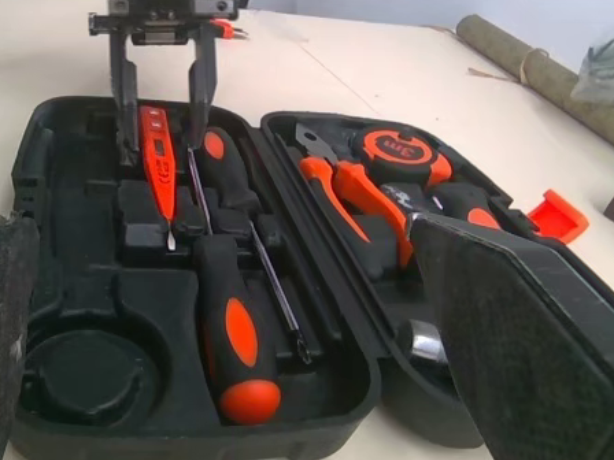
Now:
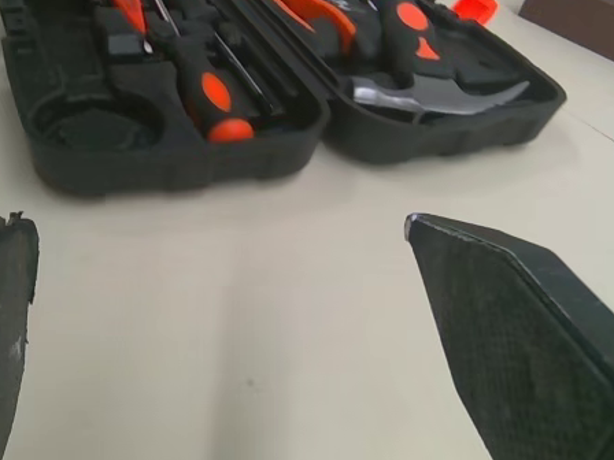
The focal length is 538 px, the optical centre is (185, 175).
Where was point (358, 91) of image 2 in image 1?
[417, 340]
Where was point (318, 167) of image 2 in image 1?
[362, 441]
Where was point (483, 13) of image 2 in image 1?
[569, 230]
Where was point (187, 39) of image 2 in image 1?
[217, 240]
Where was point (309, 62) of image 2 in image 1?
[358, 291]
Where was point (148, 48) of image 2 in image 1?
[172, 244]
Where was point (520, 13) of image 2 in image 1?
[605, 212]
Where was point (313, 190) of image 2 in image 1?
out of view
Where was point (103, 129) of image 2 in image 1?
[95, 368]
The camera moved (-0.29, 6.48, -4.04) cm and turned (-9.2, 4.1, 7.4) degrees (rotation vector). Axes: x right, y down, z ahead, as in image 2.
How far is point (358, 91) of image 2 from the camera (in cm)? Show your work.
Match in image 1: (417, 340)
Lens distortion: small
Without the rotation = (417, 340) rotated by (9.2, -4.1, -7.4) degrees = (379, 220)
Disparity in y = 220 - 91 = 129 px
Pixels from centre = 220 - 175 = 45 px
Depth = (focal length × move down - pixels from centre × move ahead) / disparity = (538 × 6.48 - 45 × (-4.04)) / 129 = (3486.24 - (-181.8)) / 129 = 3668.04 / 129 = 28.4 cm
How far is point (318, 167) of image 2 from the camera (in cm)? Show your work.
Match in image 1: (362, 441)
Lens distortion: small
Without the rotation = (362, 441) rotated by (9.2, -4.1, -7.4) degrees = (336, 316)
Disparity in y = 316 - 167 = 149 px
Pixels from centre = 316 - 175 = 141 px
Depth = (focal length × move down - pixels from centre × move ahead) / disparity = (538 × 6.48 - 141 × (-4.04)) / 149 = (3486.24 - (-569.64)) / 149 = 4055.88 / 149 = 27.2 cm
